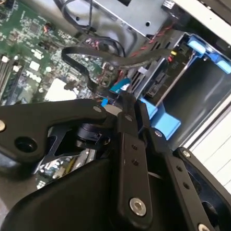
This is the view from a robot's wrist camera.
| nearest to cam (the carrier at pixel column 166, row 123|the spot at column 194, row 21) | spot at column 194, row 21 |
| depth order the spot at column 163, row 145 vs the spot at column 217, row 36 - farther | spot at column 217, row 36 |
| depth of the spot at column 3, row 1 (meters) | 0.31 |
